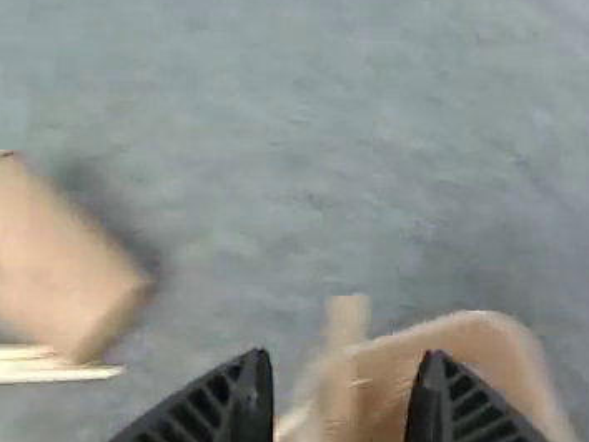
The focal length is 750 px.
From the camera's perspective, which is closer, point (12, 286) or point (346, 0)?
point (12, 286)

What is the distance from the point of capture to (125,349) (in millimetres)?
380

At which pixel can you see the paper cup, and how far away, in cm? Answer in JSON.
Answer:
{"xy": [22, 255], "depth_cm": 34.1}

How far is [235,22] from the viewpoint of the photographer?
1.597 ft

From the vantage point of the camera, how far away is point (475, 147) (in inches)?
17.71

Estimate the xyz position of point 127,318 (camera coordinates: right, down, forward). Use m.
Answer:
(-0.084, 0.049, 0.382)

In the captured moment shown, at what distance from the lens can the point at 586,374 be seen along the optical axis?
389 mm

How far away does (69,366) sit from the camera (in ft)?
1.23

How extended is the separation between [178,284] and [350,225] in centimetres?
10.0

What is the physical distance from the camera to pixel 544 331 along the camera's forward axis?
39.9cm

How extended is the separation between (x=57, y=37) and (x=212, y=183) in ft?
0.48

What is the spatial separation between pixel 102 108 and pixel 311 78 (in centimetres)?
12.7

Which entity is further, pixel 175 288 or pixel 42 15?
pixel 42 15

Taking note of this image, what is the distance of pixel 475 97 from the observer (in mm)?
467

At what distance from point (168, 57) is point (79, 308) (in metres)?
0.19

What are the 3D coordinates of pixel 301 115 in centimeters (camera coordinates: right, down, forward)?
(0.5, -6.3, 45.5)

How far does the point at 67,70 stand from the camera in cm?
47.1
